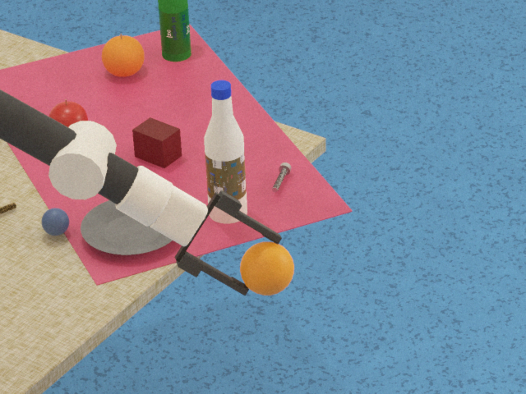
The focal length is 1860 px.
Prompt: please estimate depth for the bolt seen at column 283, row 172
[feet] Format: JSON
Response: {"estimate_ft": 9.7}

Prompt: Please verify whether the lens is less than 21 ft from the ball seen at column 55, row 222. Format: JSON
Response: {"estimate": true}

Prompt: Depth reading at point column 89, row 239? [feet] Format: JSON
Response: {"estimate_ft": 9.3}

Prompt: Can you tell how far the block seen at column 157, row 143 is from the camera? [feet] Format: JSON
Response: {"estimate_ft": 9.8}

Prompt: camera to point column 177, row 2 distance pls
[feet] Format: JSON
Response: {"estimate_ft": 10.6}

